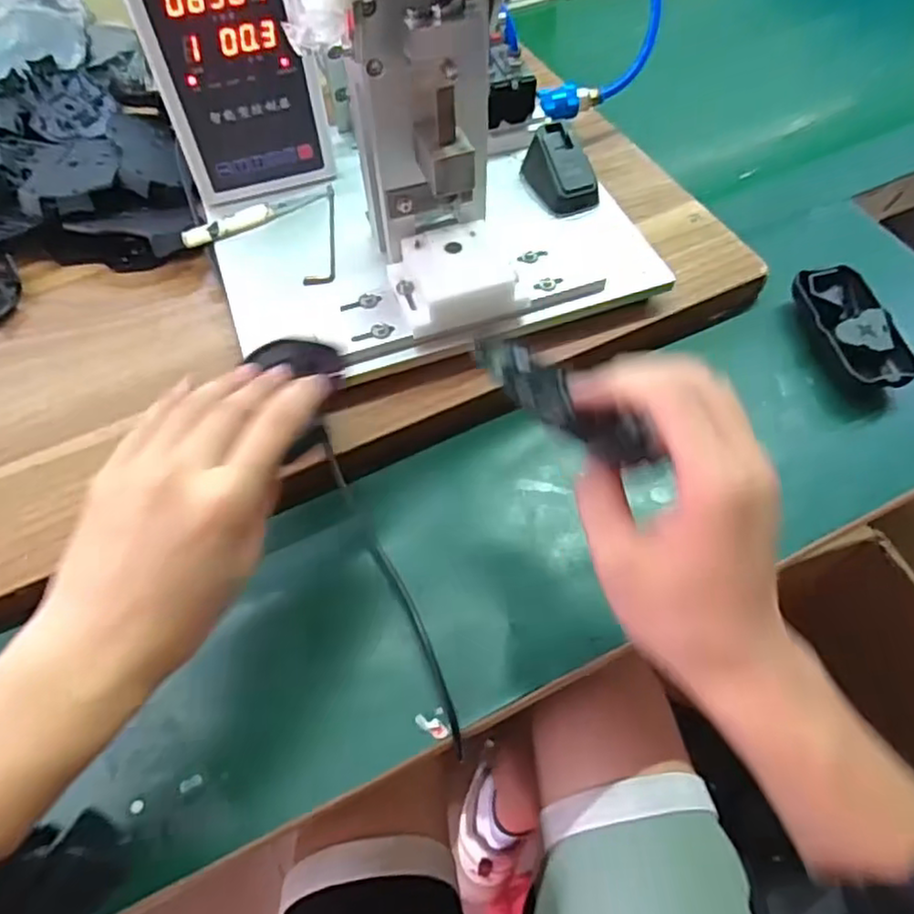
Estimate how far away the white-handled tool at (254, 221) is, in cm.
52.2
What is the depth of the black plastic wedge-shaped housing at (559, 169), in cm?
52.3
